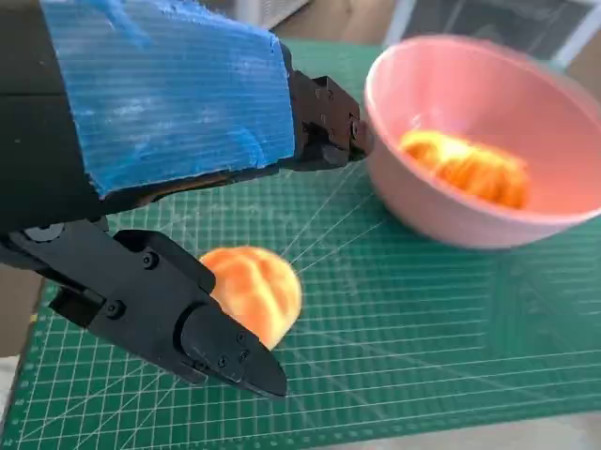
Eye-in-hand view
(1) Given the spot at x=272, y=236 and the spot at x=60, y=327, return the one farther from the camera. Tell me briefly.
Solution: The spot at x=272, y=236 is the more distant one.
(2) i need the depth for the bowl at x=488, y=211
I need it in centimetres. No need to be exact. Tell me briefly.
Solution: The bowl at x=488, y=211 sits about 21cm away.
(3) How long would a straight line from the spot at x=60, y=327 to the bowl at x=488, y=211 be (centimetres)? No need to be exact. Tell me briefly.
Solution: Just about 27cm.
(4) Between the spot at x=84, y=384 and the spot at x=422, y=236, what's closest to the camera? Tell me briefly.
Solution: The spot at x=84, y=384 is nearer the lens.
(5) Find the distance between the spot at x=597, y=176 and the camera. I need it in centimetres. No need to be exact. Tell me briefly.
Solution: That's 26cm.
(6) How far does the camera sit from the spot at x=427, y=104 (centimetres)? No need to be exact. Tell me briefly.
Solution: I'd estimate 35cm.
(7) Tell me how far into the scene the spot at x=395, y=97 sits, measured from the camera. I need it in centimetres. No need to be exact. Tell me briefly.
Solution: About 33cm.
(8) How distant is the spot at x=272, y=236 from the spot at x=427, y=104 (centimetres)? No need to be exact. Tell me briefly.
Solution: approx 20cm
